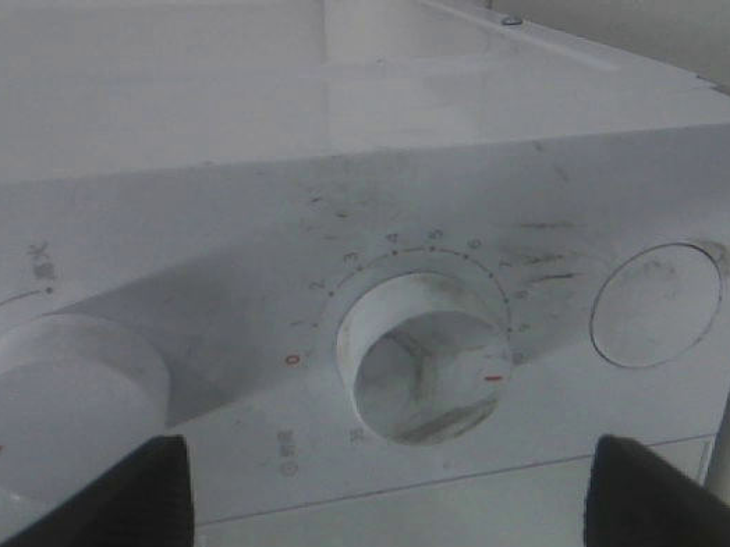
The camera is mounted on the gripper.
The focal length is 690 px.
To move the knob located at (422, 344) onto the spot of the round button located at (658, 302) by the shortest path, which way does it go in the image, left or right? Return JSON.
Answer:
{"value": "right"}
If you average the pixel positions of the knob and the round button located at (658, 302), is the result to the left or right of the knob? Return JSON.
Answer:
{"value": "right"}
